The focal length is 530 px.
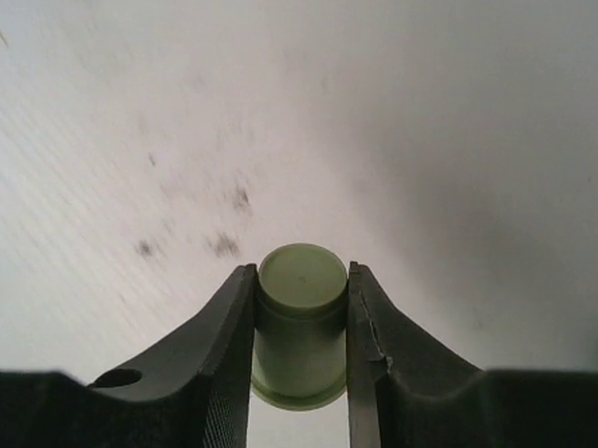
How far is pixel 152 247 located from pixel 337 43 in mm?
140

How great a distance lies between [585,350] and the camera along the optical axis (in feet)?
0.995

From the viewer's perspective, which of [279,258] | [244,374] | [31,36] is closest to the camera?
[244,374]

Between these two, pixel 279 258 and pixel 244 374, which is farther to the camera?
pixel 279 258

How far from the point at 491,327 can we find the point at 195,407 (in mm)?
263

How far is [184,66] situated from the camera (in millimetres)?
258

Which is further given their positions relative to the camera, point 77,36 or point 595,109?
point 595,109

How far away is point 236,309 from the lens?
0.357ft

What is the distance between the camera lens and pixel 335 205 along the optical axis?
0.907 feet

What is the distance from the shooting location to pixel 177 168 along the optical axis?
26.7 cm

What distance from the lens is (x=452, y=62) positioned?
0.268 meters

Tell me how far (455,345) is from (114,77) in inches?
9.05

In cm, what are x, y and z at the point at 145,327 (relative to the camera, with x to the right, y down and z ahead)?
(-8.1, 5.5, 28.0)

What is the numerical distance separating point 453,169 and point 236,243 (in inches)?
4.76

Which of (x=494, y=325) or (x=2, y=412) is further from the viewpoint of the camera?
(x=494, y=325)

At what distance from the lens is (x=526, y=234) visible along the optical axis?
28.8cm

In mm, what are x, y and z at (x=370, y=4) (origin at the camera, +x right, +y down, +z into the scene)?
(36, -109, 260)

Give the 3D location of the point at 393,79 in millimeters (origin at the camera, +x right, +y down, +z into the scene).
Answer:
(48, -74, 268)

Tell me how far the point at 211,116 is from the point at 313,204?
0.069 m

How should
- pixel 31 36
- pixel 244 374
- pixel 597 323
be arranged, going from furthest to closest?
pixel 597 323 > pixel 31 36 > pixel 244 374

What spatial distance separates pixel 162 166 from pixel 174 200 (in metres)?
0.018

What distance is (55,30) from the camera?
0.824ft

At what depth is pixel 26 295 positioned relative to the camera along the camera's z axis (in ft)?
0.895
